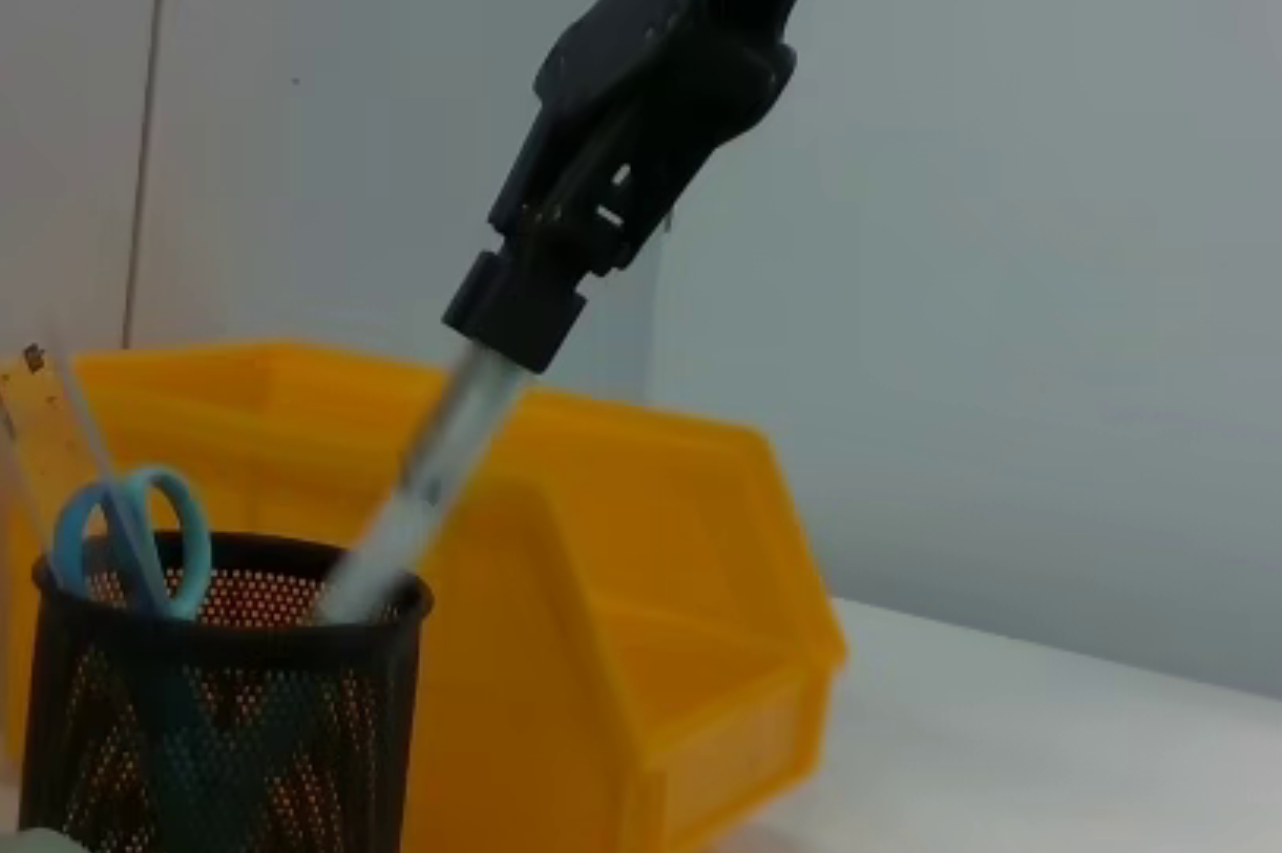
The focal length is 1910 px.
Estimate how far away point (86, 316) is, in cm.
60.0
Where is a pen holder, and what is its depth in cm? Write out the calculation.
Location: (222, 756)
Endpoints: (22, 792), (398, 837)
Apparent size = sqrt((398 - 22)^2 + (837 - 792)^2) = 379 px
True size ≈ 7.5 cm
Depth = focal length * true size / apparent size = 1910 * 7.5 / 379 = 37.8 cm
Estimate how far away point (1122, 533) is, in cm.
90.6
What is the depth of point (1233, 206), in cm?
88.2
